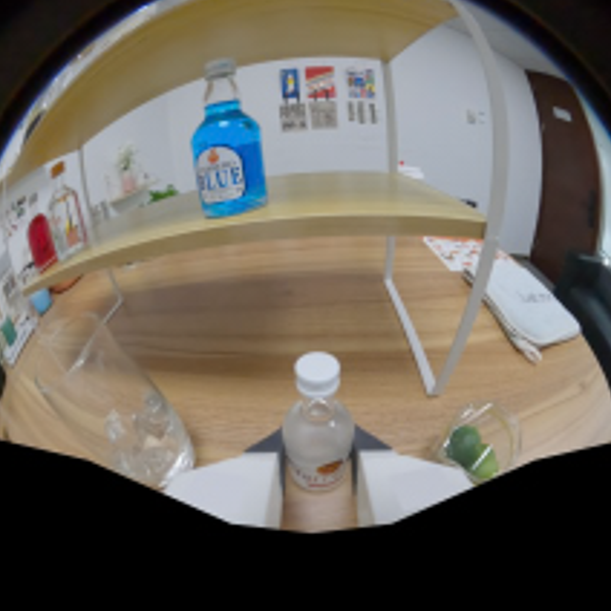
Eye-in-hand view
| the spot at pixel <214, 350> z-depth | 27cm |
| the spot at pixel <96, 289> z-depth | 46cm |
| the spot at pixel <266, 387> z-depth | 22cm |
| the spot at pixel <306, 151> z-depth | 159cm |
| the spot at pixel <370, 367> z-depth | 23cm |
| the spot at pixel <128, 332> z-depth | 31cm |
